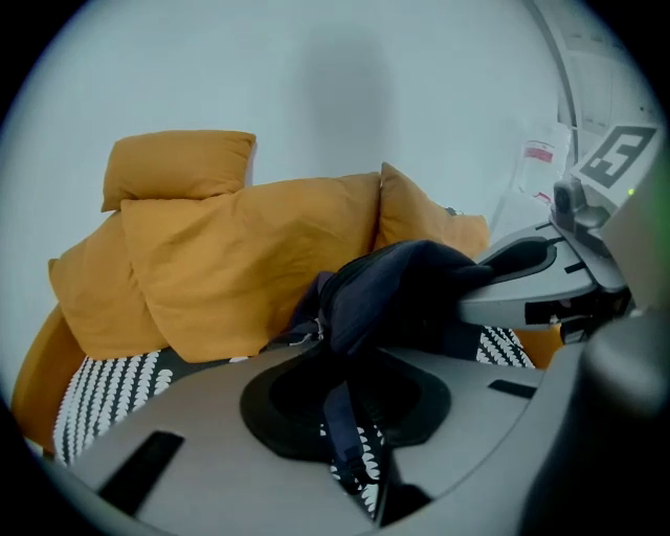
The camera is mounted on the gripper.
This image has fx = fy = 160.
> How much extra distance from the camera does the point at x=333, y=206 have compared with the orange cushions seen at x=230, y=251? Round it.
0.06 m
> Which is the more faraway one, the point at x=272, y=139 or the point at x=207, y=196?
The point at x=272, y=139
> Which of the point at x=315, y=141 and the point at x=206, y=150 is at the front, depth-wise?
The point at x=206, y=150
